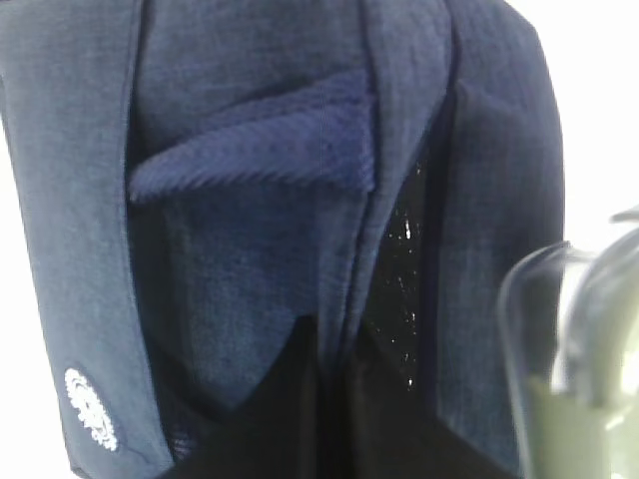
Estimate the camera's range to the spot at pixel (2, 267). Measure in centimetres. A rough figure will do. It's 30 cm away.
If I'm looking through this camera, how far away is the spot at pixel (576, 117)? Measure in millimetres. 447 mm.
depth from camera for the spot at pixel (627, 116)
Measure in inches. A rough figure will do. It's roughly 18 in from the lens.
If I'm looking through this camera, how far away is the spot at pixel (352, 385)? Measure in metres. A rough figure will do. Close to 0.09 m.
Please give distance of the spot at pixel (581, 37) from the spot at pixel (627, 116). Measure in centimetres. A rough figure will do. 9 cm
